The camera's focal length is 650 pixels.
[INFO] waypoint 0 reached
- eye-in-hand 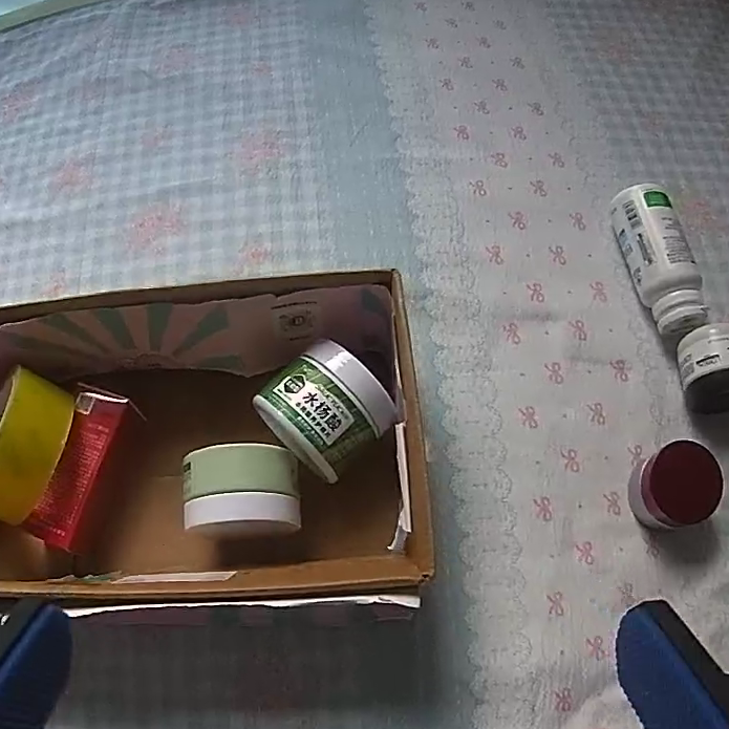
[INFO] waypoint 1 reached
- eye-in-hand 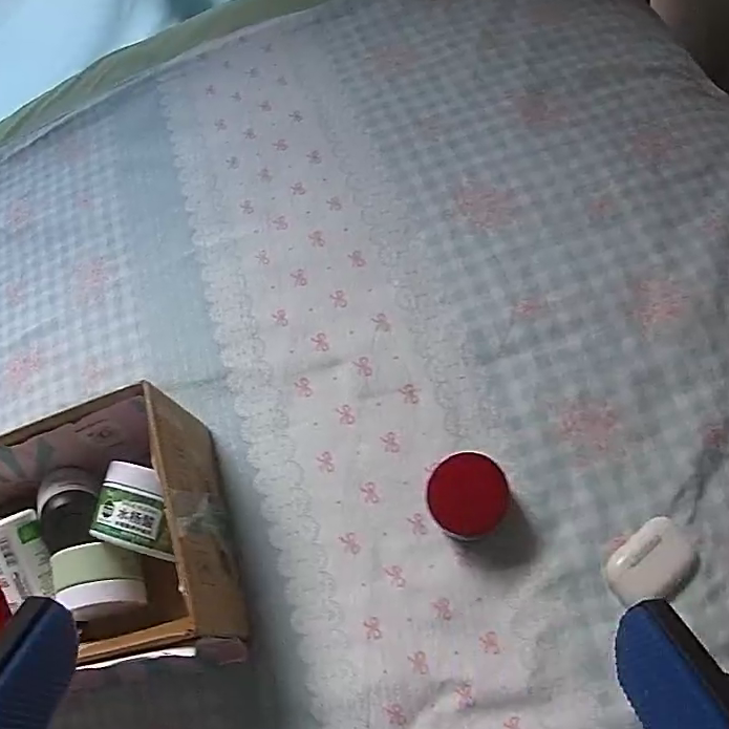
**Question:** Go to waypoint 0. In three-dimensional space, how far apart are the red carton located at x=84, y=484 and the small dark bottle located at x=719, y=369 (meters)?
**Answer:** Approximately 0.400 m.

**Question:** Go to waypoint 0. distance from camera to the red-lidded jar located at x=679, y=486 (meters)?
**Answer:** About 0.346 m.

